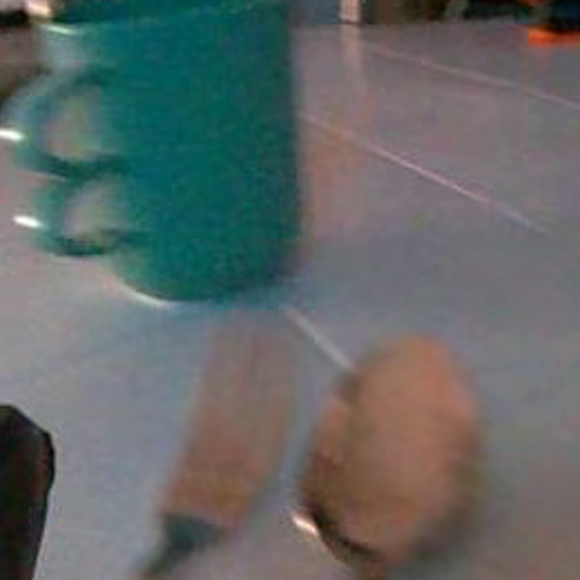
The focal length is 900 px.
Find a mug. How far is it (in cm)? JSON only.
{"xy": [226, 184], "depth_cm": 27.4}
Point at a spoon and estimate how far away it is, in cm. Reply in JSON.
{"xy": [393, 456], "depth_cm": 19.8}
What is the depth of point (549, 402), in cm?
23.4
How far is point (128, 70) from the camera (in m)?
0.253
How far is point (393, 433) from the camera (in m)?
0.202
